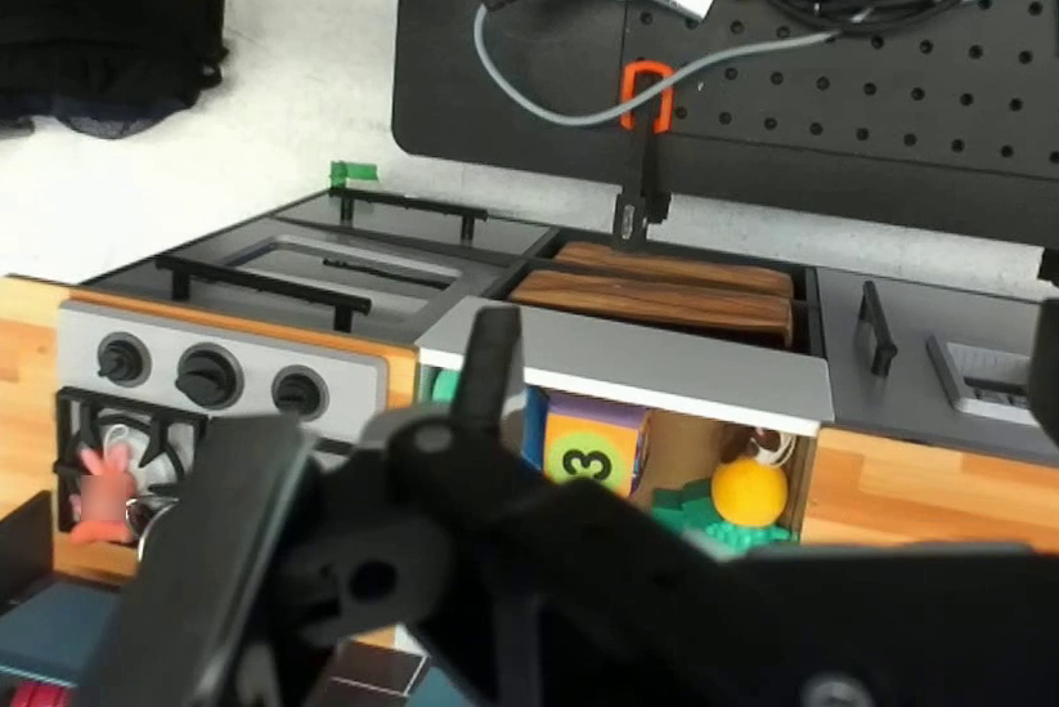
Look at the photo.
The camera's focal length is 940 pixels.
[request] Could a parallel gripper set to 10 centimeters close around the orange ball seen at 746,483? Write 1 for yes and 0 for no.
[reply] 1
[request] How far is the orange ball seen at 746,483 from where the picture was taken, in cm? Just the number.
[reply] 74.9
